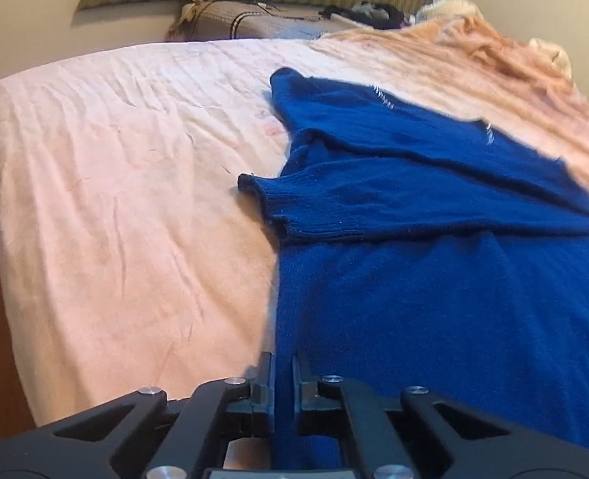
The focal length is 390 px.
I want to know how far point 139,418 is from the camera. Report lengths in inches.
around 2.9 inches

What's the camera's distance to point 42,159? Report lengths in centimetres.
around 23.8 centimetres

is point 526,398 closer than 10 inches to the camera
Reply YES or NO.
YES

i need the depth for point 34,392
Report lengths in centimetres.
around 13.5 centimetres

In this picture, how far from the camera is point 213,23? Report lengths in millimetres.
around 1098 millimetres

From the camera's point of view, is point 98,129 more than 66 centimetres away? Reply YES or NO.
NO

